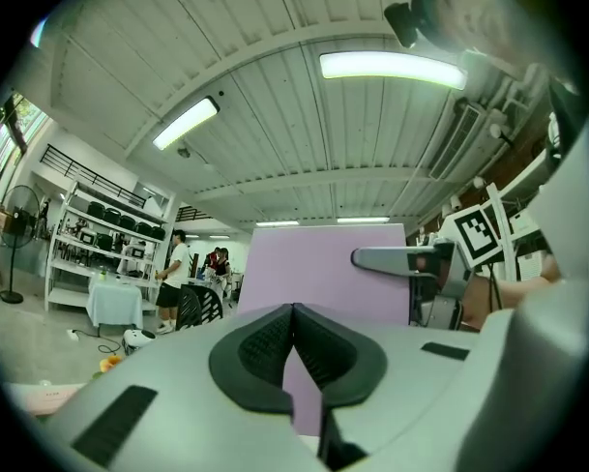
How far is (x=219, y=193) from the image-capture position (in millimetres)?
2954

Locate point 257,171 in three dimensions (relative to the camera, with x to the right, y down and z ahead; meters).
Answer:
(-0.665, -1.173, 2.476)

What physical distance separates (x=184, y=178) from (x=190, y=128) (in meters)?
1.92

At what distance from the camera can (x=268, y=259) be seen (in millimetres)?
215

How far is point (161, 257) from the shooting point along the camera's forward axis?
92.36 inches

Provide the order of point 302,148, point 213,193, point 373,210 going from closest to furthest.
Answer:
point 302,148
point 213,193
point 373,210

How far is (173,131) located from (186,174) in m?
1.60

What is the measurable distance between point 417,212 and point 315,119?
360.1cm

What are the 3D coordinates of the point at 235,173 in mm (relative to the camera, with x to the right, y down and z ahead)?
(-1117, -1189, 2528)

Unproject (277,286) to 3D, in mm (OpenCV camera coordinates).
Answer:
(-24, 71, 195)

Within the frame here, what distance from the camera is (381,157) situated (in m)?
1.87

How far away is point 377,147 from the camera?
1.71m

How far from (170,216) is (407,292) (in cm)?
385.1

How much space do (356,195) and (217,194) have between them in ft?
10.07

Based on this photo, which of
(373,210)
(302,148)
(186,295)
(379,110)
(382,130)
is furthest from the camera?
(373,210)

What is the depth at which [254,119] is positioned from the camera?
147.7cm

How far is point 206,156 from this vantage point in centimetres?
205.1

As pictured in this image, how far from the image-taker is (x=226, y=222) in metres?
4.40

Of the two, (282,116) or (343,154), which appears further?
(343,154)

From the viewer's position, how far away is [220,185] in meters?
2.90

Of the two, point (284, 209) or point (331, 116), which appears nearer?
point (331, 116)

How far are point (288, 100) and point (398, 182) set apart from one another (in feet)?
7.68

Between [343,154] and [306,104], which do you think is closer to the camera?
[306,104]
